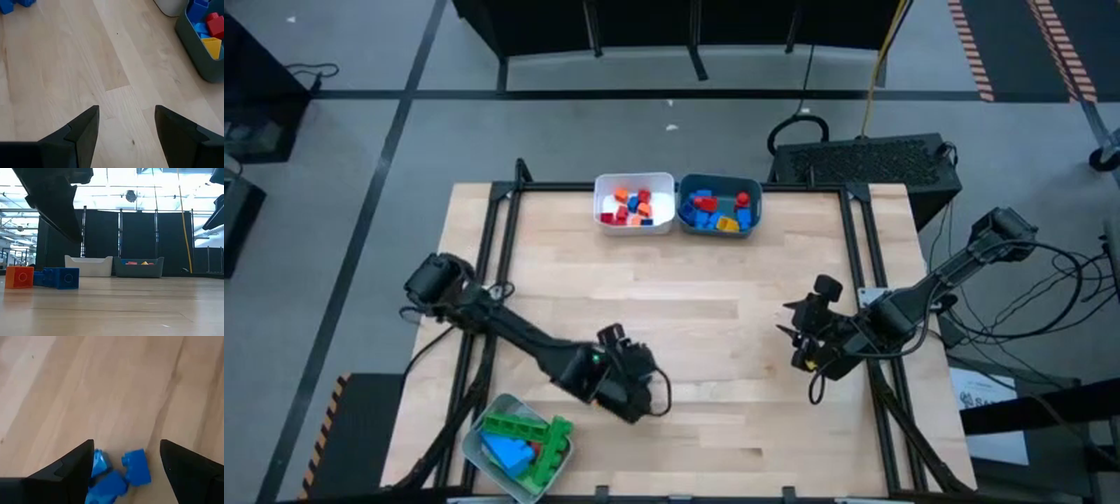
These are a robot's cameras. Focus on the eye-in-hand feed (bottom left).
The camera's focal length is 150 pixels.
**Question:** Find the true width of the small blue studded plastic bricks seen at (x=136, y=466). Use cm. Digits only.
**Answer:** 2.2

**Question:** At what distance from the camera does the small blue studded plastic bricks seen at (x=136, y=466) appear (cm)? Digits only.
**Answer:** 15.1

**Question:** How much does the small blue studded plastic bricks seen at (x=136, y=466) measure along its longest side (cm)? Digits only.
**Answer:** 3.4

